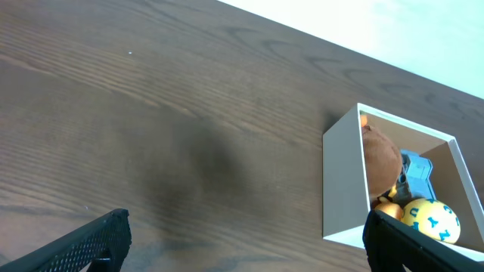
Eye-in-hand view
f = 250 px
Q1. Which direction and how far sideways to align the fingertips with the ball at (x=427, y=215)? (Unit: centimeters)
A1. 23.5 cm to the right.

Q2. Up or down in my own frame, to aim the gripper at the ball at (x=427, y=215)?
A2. Down.

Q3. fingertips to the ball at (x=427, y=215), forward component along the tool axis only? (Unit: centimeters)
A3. ~16.4 cm.

